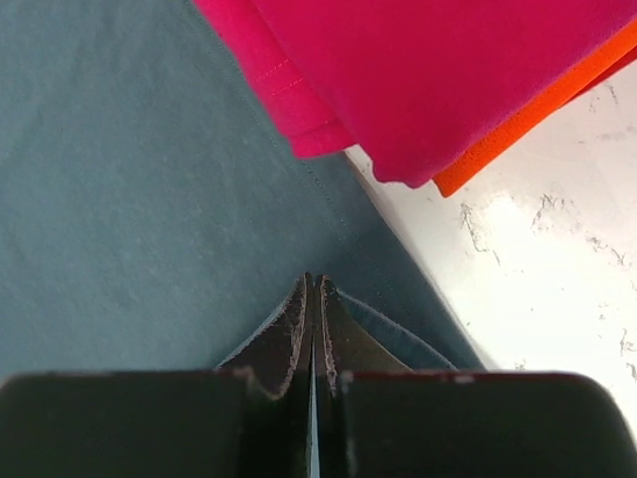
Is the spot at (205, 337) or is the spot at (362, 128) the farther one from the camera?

the spot at (205, 337)

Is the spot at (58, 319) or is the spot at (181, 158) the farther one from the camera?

the spot at (58, 319)

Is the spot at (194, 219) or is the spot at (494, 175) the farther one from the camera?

the spot at (194, 219)

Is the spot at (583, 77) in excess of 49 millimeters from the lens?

yes

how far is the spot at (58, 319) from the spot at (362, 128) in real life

224 millimeters

